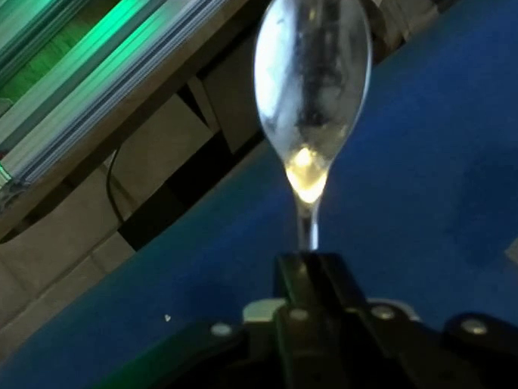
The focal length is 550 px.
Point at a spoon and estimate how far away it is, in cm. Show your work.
Pixel: (312, 67)
Edges: (259, 111), (360, 111)
Apparent span = 360 − 259 = 101 px
Real span ≈ 3.0 cm
Distance from the camera = focal length × real span ÷ apparent span = 550 × 3.0 ÷ 101 = 16.3 cm
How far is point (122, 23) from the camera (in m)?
0.389
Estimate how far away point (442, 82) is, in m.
0.307
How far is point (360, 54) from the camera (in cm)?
16.3
